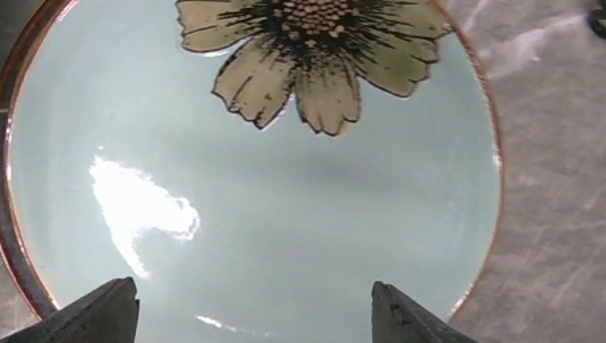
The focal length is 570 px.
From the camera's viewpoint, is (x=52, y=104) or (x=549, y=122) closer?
(x=52, y=104)

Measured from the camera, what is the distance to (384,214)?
25.0 centimetres

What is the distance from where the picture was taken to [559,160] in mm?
274

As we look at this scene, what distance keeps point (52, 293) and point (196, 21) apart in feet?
0.413

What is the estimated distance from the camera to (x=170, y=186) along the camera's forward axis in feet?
0.783

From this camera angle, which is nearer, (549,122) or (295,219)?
(295,219)

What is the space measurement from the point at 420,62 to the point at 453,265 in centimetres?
8.6

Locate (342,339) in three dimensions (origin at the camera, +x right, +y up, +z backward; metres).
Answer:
(0.018, -0.077, -0.255)

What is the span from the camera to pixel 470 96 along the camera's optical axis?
22.7 cm

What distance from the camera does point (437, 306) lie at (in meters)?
0.248

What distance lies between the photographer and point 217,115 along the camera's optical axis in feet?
0.765

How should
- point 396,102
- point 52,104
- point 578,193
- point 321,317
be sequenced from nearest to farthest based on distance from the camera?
point 52,104
point 396,102
point 321,317
point 578,193

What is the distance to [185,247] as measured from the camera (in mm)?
246

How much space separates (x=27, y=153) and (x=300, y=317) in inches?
5.32

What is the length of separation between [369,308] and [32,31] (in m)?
0.179

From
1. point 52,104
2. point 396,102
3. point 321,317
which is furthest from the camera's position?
point 321,317

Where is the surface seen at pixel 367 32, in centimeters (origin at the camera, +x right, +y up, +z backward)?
(2.4, 5.3, -22.6)

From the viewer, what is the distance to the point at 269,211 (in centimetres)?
24.7

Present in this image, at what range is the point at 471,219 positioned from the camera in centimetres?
24.1

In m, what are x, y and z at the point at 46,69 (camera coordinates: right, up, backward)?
(-0.095, 0.038, -0.210)

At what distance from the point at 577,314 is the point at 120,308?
9.92 inches

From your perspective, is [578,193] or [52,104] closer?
[52,104]

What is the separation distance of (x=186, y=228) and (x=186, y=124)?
0.149 ft
